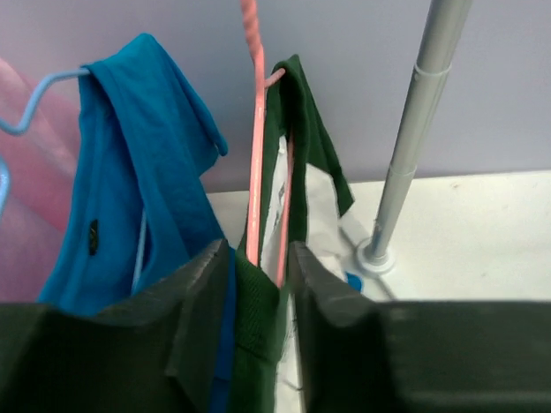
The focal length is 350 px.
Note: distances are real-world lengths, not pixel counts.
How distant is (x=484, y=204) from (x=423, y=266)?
16.0 centimetres

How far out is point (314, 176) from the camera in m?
0.357

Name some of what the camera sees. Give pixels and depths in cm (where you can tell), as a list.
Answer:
- bright blue shirt [145, 169]: 23.9 cm
- blue hanger [56, 78]

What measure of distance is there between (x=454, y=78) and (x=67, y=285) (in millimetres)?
480

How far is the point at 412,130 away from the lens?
0.262 meters

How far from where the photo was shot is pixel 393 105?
48.4 centimetres

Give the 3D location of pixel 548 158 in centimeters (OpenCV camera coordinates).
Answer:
(45.8, -8.1, 58.1)

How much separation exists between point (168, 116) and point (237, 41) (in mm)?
191

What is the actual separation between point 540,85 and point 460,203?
20.0 cm

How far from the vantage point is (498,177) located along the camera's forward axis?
1.961 ft

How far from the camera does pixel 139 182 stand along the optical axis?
0.234 m

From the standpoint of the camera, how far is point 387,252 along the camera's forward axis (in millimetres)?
497

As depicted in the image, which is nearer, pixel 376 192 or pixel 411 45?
pixel 411 45

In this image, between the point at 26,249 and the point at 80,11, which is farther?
the point at 80,11

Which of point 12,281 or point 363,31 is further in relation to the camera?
point 363,31

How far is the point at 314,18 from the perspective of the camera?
377 mm

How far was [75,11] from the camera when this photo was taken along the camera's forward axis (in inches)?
14.09

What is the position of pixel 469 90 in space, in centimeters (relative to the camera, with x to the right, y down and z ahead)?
(25.9, -15.5, 46.3)
